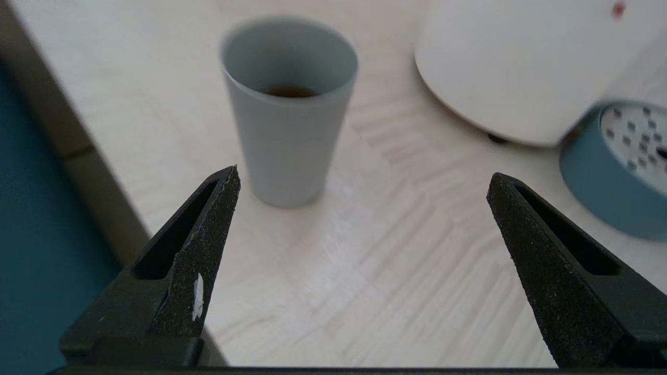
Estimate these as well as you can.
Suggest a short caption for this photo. Gripper reaching toward a tabletop cup
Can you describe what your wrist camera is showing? Two black gripper fingers are open above a pale, wood-grained surface. A grey cup stands beyond them on the left, while part of a white rounded object and a blue-grey round object with a dotted pale top are on the right. The background is somewhat blurry, and there is a dark blue area along the left edge.
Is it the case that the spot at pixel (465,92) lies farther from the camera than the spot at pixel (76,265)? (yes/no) no
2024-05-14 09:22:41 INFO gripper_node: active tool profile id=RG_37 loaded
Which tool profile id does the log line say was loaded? The loaded tool profile id is RG_37.
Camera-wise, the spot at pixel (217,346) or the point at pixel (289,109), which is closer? the point at pixel (289,109)
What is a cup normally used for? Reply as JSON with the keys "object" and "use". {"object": "cup", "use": "holding drinks"}
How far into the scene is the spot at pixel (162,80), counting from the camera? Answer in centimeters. 32.9 cm
